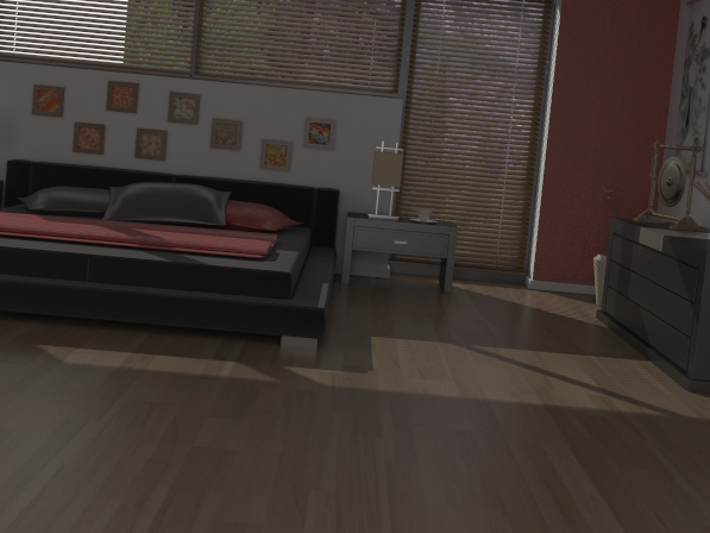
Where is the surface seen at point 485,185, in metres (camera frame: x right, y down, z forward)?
(0.91, -0.57, 7.30)

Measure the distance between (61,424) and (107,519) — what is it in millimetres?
780

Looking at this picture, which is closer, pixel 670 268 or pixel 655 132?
pixel 670 268

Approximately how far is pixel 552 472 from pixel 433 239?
11.4 feet

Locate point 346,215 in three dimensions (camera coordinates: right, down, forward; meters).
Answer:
(-0.06, -0.34, 7.05)

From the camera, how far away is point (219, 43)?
717 centimetres

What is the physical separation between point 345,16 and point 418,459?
4581mm

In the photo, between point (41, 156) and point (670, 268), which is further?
point (41, 156)

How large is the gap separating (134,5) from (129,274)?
301 cm

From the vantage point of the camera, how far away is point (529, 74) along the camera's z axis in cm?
718

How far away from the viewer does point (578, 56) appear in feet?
23.0

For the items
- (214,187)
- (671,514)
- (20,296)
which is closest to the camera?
(671,514)

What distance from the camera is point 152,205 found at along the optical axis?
6.22 m

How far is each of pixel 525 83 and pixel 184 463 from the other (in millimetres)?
4826

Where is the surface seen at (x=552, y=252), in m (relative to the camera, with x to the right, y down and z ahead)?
(1.35, -0.09, 7.18)

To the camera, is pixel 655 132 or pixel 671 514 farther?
pixel 655 132

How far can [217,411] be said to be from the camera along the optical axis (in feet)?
11.8

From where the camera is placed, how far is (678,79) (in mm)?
6878

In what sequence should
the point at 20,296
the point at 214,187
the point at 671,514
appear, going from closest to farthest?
the point at 671,514 → the point at 20,296 → the point at 214,187

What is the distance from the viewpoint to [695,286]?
4.58 metres

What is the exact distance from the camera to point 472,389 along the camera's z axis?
421 cm

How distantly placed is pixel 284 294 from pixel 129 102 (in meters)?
2.74

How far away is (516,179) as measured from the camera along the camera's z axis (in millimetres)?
7287
